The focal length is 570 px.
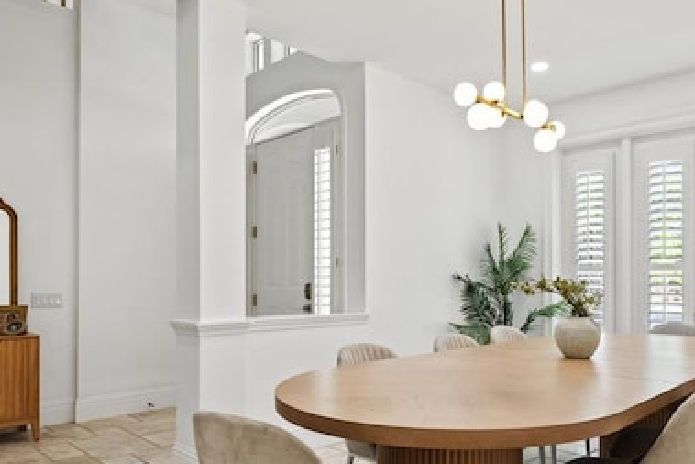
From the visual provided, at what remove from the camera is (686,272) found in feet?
14.2

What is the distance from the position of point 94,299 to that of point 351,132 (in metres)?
2.52

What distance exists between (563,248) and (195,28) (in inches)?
140

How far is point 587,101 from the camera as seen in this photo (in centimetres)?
502

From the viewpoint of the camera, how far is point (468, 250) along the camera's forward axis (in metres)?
5.22

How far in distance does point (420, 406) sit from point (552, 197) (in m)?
4.05

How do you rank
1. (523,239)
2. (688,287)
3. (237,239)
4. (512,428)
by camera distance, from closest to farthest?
(512,428) < (237,239) < (688,287) < (523,239)

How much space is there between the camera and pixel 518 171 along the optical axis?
215 inches

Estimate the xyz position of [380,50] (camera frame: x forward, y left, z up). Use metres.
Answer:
(4.28, -0.26, 1.30)

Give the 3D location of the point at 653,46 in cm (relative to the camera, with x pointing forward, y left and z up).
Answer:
(399, -218, 131)

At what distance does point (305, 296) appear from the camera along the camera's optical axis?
5438 millimetres

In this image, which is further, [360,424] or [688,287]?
[688,287]

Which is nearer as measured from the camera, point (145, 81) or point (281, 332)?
point (281, 332)

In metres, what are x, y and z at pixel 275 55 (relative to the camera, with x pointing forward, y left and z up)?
(5.74, 0.66, 1.66)

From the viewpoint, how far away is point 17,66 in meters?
4.77

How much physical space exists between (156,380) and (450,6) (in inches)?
153

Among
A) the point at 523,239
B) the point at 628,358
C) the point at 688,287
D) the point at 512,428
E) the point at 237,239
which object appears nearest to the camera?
the point at 512,428

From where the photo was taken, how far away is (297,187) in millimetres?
5664

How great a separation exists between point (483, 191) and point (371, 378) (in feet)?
12.2

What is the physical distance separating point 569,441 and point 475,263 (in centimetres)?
400

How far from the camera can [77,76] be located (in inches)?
197

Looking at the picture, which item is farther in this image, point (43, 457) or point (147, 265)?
point (147, 265)

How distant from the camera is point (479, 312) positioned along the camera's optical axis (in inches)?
198
